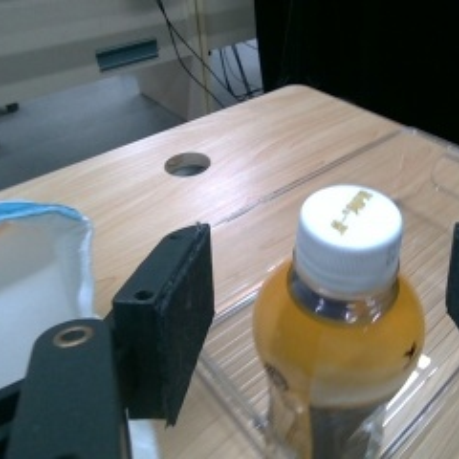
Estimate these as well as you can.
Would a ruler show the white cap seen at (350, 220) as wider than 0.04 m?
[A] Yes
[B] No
B
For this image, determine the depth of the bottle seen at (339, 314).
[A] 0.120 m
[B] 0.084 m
A
